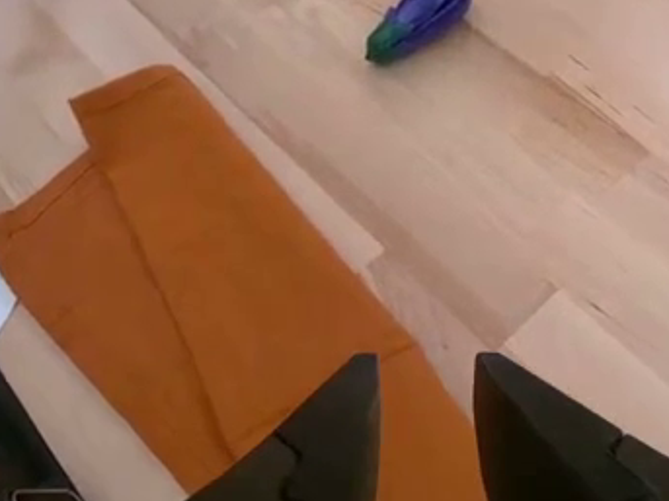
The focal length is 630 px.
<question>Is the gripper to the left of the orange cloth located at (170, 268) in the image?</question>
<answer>no</answer>
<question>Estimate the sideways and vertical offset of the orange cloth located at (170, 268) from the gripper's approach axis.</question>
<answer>12.4 cm left, then 6.5 cm down</answer>
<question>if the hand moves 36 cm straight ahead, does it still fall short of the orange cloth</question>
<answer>no</answer>
